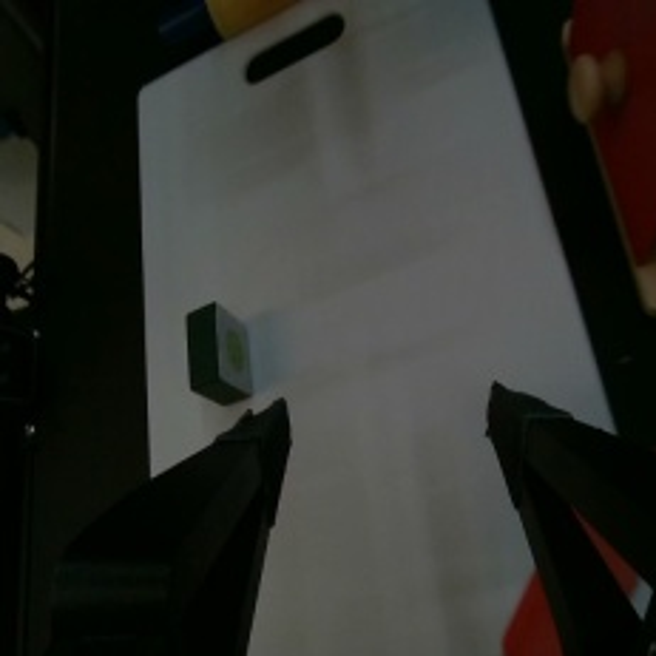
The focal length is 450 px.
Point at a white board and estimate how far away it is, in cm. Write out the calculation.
Pixel: (376, 217)
Edge pixels: (147, 407), (569, 281)
Size in pixels = √((569 - 147)² + (407 - 281)²) = 440 px
Actual size ≈ 26.5 cm
Distance from the camera = focal length · actual size / size in pixels = 450 · 26.5 / 440 = 27.1 cm
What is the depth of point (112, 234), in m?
0.335
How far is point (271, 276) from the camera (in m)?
0.288
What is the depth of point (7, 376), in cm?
30.9
